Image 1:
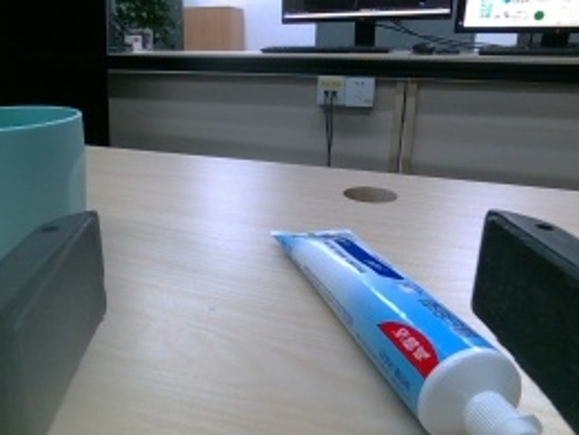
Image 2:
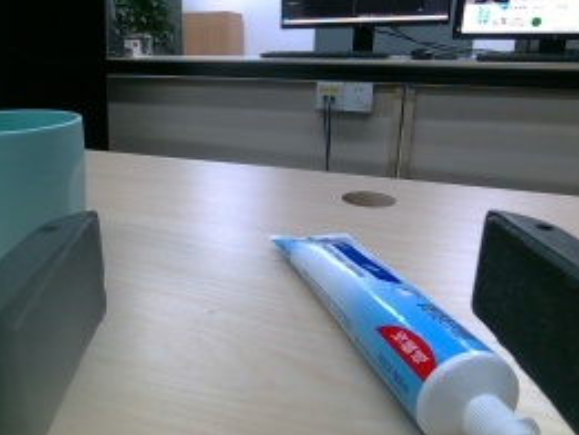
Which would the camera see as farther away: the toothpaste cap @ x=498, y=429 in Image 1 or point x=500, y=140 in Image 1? Point x=500, y=140 in Image 1
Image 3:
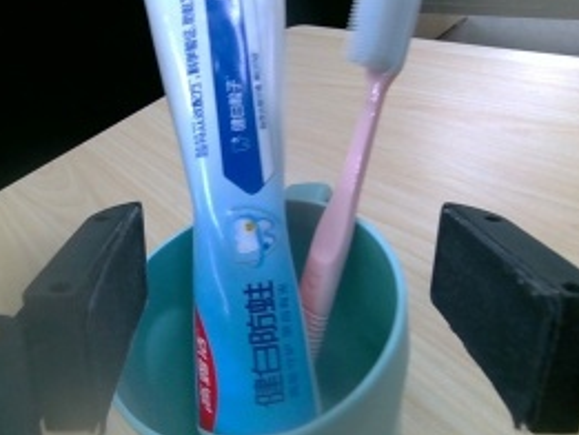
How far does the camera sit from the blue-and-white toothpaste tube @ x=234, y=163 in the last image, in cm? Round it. 12cm
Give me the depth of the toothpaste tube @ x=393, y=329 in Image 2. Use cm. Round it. 19cm
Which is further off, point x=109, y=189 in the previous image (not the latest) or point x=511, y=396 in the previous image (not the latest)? Point x=109, y=189 in the previous image (not the latest)
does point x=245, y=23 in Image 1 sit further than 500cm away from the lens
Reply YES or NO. NO
